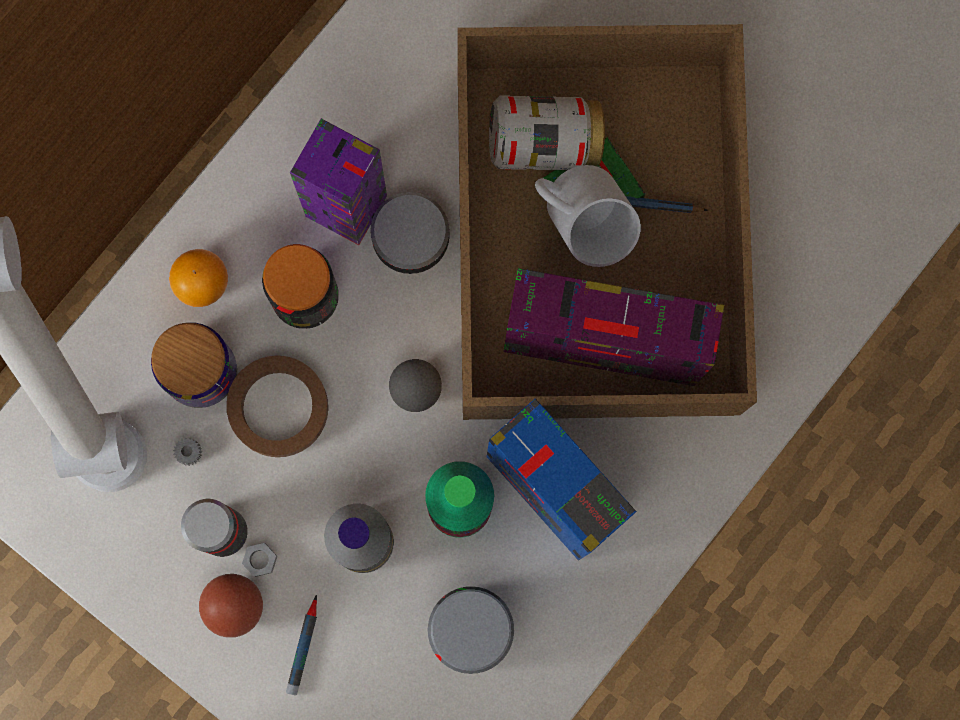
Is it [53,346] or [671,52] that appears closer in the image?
[53,346]

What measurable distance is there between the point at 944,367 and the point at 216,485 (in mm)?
1145

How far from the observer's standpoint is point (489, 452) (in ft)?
6.457

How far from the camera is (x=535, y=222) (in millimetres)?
2078

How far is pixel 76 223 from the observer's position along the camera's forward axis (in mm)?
2503

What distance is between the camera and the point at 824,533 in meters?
2.643

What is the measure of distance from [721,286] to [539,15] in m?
0.365

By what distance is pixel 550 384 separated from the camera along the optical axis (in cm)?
205.2

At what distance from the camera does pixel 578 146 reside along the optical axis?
1.989m

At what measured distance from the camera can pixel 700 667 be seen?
8.578 ft

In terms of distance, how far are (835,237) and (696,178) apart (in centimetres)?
16.6

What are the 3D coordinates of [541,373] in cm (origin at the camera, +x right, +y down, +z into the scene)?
(6.7, 1.5, 205.4)

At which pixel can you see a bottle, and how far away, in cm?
[359, 538], 183.8 cm

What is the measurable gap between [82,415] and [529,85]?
634mm

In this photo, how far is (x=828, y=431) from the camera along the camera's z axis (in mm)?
2664

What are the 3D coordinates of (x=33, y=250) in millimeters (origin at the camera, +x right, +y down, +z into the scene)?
(-572, -140, 2429)

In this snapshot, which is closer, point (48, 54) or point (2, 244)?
point (2, 244)

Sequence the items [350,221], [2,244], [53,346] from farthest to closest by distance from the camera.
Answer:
[350,221], [53,346], [2,244]
